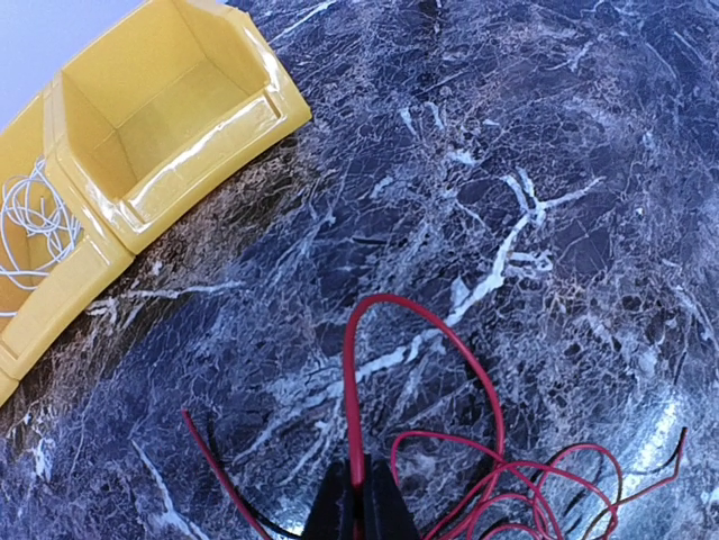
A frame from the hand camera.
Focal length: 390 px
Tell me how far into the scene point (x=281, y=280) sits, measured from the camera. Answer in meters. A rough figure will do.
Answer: 0.19 meters
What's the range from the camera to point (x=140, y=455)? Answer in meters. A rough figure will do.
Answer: 0.17 meters
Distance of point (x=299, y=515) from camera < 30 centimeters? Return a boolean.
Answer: true
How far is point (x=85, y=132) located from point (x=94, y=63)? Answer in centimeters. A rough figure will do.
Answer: 8 centimeters
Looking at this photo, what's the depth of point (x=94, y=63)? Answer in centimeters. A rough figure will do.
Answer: 22 centimeters
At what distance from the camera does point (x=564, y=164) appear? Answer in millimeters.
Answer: 178 millimeters
